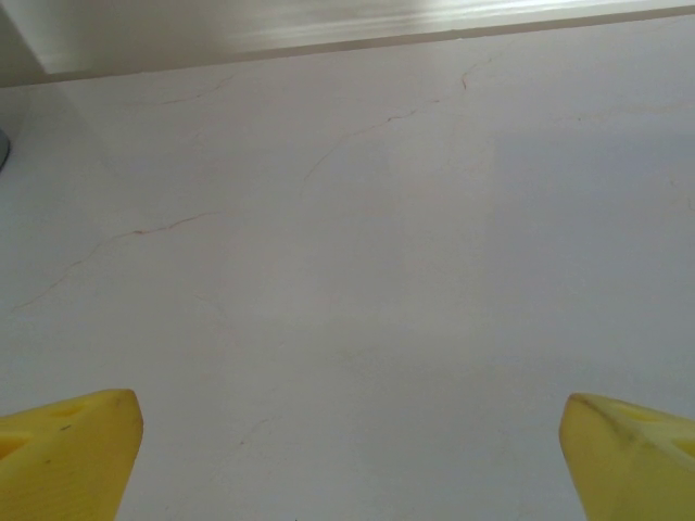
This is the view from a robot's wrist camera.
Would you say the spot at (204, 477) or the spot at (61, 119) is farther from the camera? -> spot at (61, 119)
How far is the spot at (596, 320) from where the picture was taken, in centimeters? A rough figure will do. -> 18
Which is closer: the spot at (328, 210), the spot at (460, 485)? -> spot at (460, 485)
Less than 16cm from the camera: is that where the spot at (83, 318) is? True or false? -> False
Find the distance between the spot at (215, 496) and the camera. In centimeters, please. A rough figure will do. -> 16
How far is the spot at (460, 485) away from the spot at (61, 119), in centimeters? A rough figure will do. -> 46
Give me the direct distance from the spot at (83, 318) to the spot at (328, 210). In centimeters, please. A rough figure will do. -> 15
